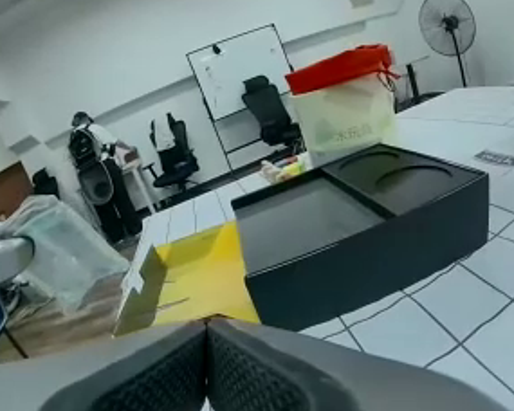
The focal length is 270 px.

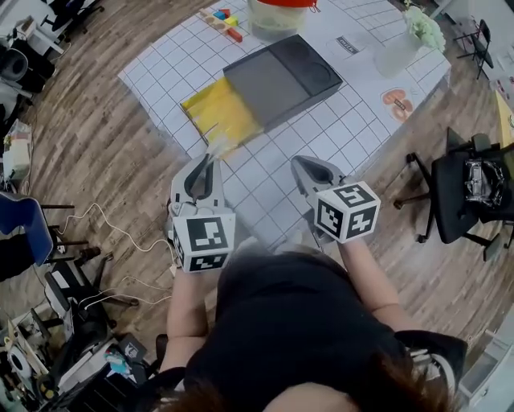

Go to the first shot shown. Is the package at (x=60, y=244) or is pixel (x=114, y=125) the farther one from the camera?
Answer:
pixel (x=114, y=125)
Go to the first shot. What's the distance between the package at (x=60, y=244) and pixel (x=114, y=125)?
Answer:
349 cm
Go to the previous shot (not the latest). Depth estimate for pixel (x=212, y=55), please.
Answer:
304 cm
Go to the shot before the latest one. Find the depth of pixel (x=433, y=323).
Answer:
21 cm
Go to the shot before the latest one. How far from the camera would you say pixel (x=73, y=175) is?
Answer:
300 cm
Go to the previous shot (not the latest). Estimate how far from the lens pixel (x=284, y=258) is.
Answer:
23 cm
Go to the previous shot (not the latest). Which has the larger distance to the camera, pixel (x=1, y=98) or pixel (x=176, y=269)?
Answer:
pixel (x=1, y=98)
